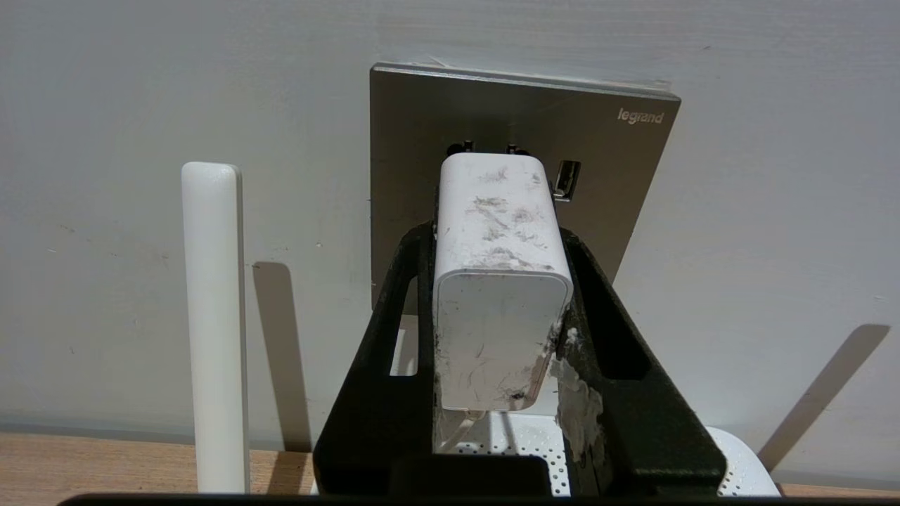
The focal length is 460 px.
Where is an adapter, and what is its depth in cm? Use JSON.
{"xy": [500, 282], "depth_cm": 10.2}
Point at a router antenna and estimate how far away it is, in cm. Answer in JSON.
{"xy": [210, 315], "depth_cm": 12.1}
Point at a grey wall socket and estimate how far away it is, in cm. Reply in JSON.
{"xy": [611, 183], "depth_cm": 14.4}
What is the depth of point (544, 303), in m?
0.106
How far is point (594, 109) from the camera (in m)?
0.131
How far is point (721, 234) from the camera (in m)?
0.163
